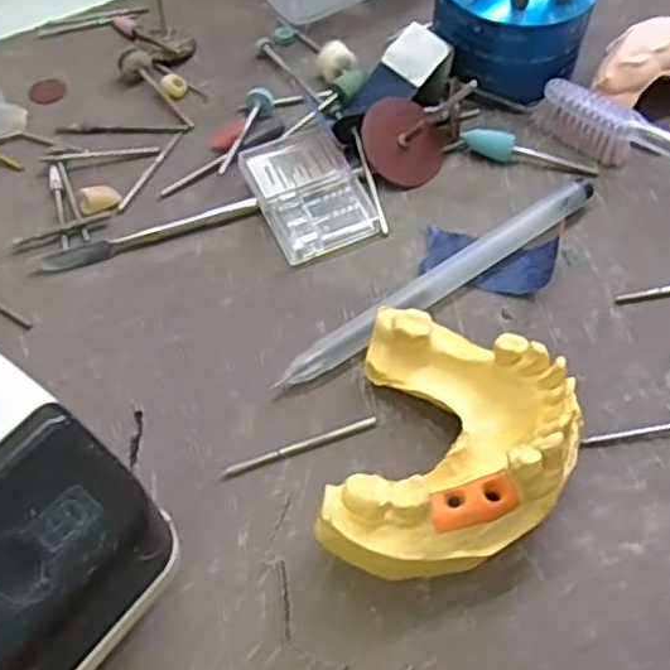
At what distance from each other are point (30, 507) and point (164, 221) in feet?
0.462

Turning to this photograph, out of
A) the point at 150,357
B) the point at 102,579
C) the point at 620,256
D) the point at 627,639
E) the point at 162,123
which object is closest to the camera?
the point at 102,579

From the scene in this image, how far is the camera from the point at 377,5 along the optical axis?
13.30 inches

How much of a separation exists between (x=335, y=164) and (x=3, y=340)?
0.123 metres

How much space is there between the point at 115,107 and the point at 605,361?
0.199 metres

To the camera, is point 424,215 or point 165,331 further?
point 424,215

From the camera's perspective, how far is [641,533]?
8.15 inches

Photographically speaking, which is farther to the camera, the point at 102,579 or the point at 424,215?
the point at 424,215

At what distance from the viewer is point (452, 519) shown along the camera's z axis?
184 millimetres

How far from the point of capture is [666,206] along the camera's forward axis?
0.273 metres

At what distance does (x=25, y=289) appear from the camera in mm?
248

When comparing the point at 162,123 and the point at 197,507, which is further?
the point at 162,123

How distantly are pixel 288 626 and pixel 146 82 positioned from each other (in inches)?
8.32

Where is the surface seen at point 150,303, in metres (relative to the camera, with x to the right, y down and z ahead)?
(-0.058, -0.010, 0.246)

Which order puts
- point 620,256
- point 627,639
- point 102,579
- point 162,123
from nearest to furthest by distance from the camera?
point 102,579
point 627,639
point 620,256
point 162,123

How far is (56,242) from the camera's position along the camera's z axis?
259 millimetres

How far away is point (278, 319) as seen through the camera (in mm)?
244

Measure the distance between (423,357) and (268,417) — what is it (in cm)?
4.8

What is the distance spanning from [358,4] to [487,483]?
235mm

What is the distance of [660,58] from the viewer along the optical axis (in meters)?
0.283

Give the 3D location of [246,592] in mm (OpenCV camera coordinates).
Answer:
(-22, 65, 196)

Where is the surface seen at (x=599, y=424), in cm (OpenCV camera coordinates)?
(7.6, 2.6, 22.4)

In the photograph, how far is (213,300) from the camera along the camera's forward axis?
24.6 centimetres
